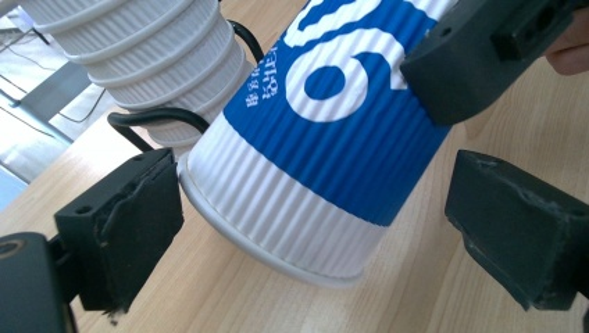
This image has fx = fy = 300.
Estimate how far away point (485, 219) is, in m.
0.092
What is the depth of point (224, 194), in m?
0.074
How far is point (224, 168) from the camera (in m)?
0.075
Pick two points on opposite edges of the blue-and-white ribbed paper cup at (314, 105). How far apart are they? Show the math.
Physical size ≈ 5.7 cm
Opposite edges: (256, 70), (422, 171)
Size in the image = √((422 - 256)² + (171 - 70)²) = 194 px
